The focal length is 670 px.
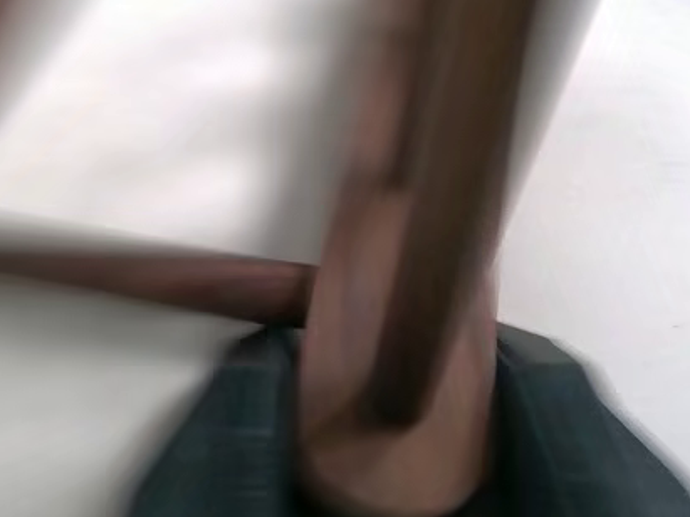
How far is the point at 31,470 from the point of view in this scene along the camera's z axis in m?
0.088

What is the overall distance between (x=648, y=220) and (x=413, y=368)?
70mm

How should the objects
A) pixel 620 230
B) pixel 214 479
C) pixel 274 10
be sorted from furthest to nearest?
pixel 274 10, pixel 620 230, pixel 214 479

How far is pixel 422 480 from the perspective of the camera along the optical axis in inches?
2.85

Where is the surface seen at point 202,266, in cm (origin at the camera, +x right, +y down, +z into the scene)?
(-2.1, 0.1, 9.8)

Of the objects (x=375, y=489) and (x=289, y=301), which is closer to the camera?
(x=375, y=489)

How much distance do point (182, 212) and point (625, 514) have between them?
86mm

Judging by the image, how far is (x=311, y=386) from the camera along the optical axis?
0.256 feet

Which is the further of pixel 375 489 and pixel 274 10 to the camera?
pixel 274 10

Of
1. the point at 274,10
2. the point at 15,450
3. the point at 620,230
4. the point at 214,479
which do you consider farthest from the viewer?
the point at 274,10

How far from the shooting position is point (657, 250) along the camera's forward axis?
0.384 feet

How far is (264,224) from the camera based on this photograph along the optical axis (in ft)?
0.362

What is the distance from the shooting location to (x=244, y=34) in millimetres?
147

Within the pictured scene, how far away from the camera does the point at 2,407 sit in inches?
3.65

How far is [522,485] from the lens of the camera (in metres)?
0.070

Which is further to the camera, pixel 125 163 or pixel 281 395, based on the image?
pixel 125 163

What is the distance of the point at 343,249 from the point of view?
93mm

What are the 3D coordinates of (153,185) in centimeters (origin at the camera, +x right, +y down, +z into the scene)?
(-3.6, -1.4, 12.4)

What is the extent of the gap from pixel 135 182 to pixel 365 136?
0.045 m

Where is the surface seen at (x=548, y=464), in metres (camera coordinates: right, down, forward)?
(0.020, 0.020, 0.064)

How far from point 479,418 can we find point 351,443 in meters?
0.015

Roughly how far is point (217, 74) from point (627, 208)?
8.7 cm
